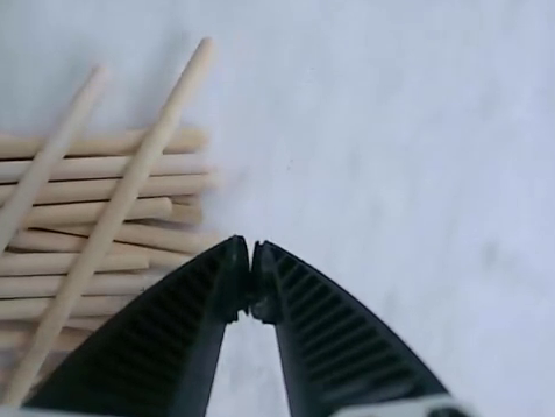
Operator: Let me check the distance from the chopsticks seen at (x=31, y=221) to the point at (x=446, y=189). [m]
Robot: approx. 0.131 m
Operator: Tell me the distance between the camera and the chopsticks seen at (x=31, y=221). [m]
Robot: approx. 0.152 m
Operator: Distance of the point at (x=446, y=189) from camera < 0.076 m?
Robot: no
